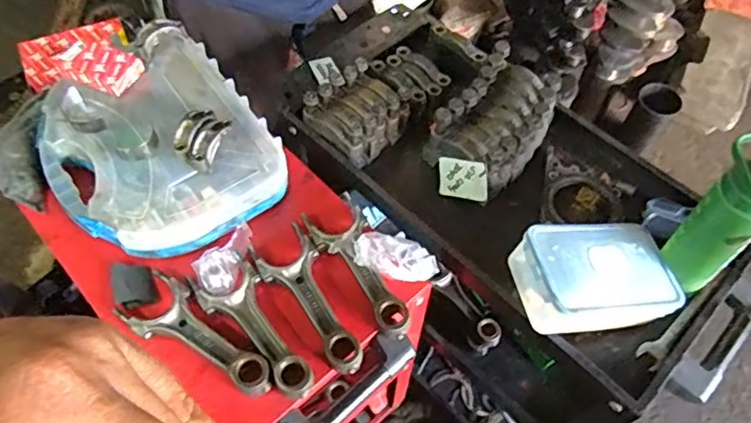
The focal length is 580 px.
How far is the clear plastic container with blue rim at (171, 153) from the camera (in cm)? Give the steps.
Edge pixels: (59, 204), (245, 98)
Actual size ≈ 29.4 cm
Size in pixels = sqrt((245 - 59)^2 + (204 - 98)^2) = 214 px
Distance from the camera = focal length * actual size / size in pixels = 580 * 29.4 / 214 = 79.7 cm
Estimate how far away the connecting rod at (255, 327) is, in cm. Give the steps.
Edge pixels: (240, 265), (310, 387)
Actual size ≈ 17.0 cm
Size in pixels = sqrt((310 - 240)^2 + (387 - 265)^2) = 141 px
Distance from the camera = focal length * actual size / size in pixels = 580 * 17.0 / 141 = 69.9 cm
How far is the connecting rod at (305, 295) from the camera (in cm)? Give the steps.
Edge pixels: (251, 249), (358, 368)
Actual size ≈ 20.1 cm
Size in pixels = sqrt((358 - 251)^2 + (368 - 249)^2) = 160 px
Distance from the camera = focal length * actual size / size in pixels = 580 * 20.1 / 160 = 72.9 cm
